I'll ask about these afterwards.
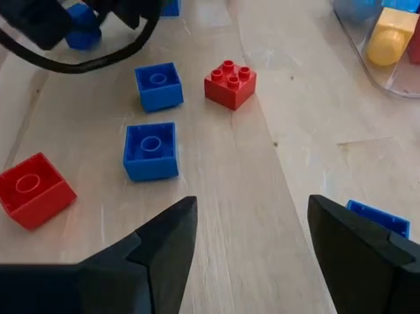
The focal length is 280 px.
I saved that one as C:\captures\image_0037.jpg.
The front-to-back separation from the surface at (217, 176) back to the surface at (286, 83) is 6.2 cm.
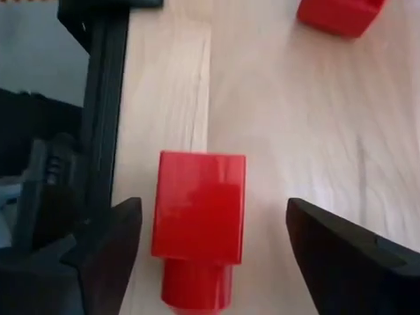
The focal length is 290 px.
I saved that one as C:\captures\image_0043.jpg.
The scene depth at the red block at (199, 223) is 9.5 cm.
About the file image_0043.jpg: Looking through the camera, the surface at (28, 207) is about 9.1 cm away.
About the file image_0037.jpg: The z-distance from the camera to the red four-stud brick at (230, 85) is 22.2 cm.
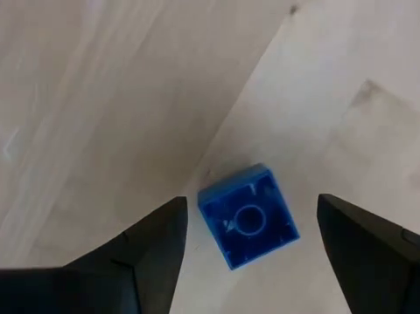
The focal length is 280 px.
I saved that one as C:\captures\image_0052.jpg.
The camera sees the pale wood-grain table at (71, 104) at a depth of 12.4 cm.
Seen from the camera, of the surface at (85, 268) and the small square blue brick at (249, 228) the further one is the small square blue brick at (249, 228).
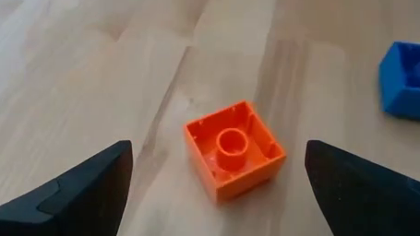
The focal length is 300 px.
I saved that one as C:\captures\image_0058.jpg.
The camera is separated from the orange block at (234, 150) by 12.8 cm.
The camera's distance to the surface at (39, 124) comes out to 15.5 cm.
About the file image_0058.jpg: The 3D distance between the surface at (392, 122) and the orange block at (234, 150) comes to 8.8 cm.
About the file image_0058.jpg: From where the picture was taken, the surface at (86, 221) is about 7.2 cm away.
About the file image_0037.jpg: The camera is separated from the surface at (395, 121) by 21.8 cm.
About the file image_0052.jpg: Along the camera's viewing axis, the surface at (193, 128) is 12.7 cm out.
